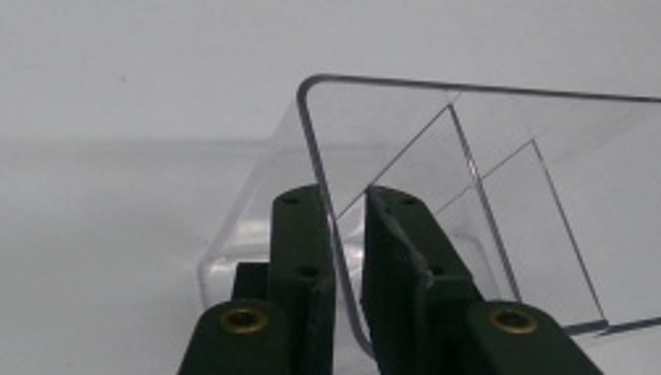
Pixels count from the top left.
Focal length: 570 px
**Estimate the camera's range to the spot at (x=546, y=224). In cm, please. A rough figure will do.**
17 cm.

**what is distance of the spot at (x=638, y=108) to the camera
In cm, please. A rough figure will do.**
17 cm.

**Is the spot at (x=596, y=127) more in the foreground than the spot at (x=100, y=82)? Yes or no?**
Yes.

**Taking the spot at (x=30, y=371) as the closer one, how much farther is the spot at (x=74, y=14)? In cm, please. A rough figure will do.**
7 cm.

